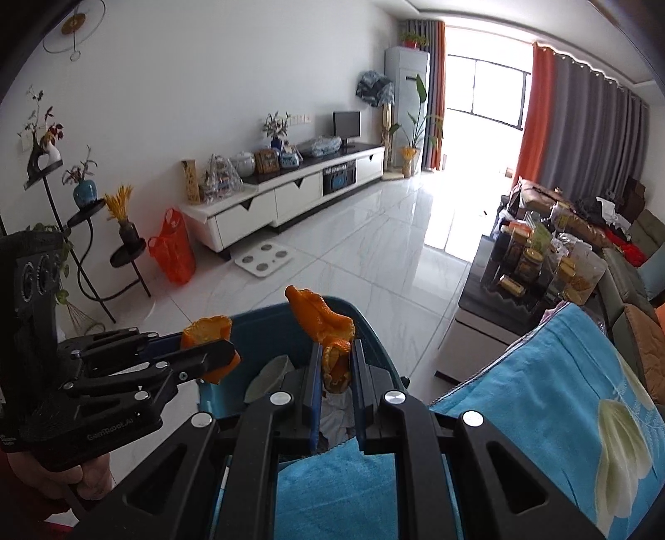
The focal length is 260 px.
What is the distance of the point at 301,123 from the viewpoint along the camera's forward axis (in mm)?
1923

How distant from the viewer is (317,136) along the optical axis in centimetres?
216.3

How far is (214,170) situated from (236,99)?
592 millimetres

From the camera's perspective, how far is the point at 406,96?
245.3 cm

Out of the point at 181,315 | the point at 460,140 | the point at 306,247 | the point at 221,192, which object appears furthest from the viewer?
the point at 460,140

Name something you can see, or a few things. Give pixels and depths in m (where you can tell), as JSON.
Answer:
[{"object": "floor scale", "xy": [261, 258], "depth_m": 1.553}, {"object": "bin", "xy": [258, 327], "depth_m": 0.310}, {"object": "plant stand", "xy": [87, 212]}, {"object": "white TV cabinet", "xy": [290, 191], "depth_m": 1.713}, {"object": "orange bag", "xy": [172, 249], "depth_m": 1.187}]

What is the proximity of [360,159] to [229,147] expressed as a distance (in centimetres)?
130.0

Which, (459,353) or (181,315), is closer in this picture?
(459,353)

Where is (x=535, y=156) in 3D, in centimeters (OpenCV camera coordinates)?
(261.8, -171.0, 222.3)

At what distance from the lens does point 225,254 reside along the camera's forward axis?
1.511 metres

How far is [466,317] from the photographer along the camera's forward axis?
0.679m

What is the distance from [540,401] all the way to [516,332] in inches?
22.68

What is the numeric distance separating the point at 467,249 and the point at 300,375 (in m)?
1.930

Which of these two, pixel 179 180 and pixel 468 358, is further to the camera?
pixel 179 180

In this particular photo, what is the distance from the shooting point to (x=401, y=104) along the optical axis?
253.6cm

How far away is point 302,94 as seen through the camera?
1759 mm

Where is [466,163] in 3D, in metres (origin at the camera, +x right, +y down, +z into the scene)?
(1.961, -1.861, 3.118)

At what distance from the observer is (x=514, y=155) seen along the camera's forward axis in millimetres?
2570
